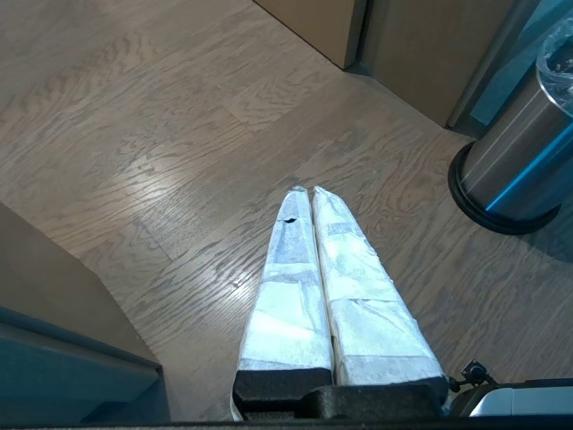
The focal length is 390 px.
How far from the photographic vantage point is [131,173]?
0.875 metres

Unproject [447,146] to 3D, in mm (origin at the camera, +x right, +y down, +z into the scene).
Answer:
(374, -159, 909)

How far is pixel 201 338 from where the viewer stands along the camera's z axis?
27.94 inches

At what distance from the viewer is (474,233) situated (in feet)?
2.645

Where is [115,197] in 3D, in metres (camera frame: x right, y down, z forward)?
(-0.378, -0.038, 0.847)

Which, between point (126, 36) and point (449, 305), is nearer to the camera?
point (449, 305)

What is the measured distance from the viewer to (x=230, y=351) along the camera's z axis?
0.698 metres

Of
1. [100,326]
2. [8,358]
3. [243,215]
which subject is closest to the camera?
[8,358]

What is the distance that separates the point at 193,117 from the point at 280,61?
287mm

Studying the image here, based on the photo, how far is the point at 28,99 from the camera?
980mm

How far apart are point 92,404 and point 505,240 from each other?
2.651ft

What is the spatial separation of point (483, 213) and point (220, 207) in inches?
21.48

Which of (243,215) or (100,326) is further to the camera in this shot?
(243,215)

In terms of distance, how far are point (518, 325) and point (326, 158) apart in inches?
19.92

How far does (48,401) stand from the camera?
0.434 metres

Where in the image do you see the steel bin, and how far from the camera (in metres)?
[526, 161], 0.654 metres

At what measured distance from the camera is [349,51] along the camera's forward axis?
3.194 ft

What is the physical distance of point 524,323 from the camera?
724 mm
